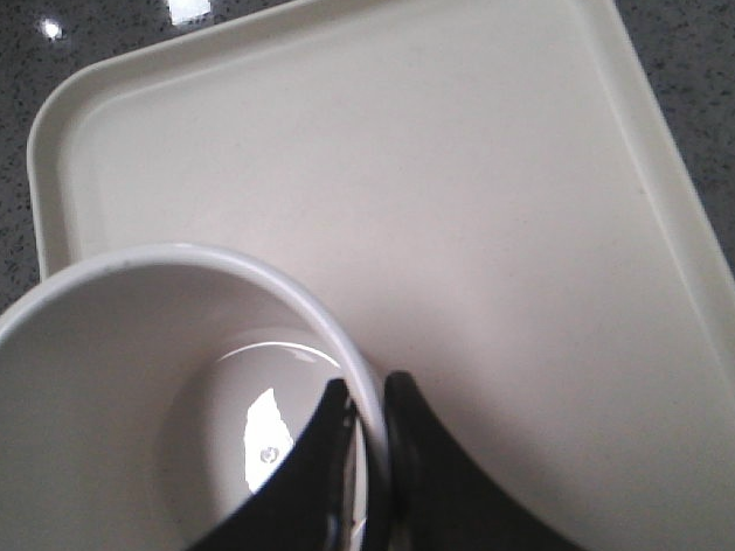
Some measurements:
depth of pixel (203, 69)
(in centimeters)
22.8 cm
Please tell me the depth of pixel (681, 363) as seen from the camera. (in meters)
0.187 m
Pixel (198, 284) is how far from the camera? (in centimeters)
12.8 cm
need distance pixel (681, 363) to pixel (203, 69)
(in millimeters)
203 mm
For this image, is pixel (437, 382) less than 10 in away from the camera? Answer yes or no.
yes
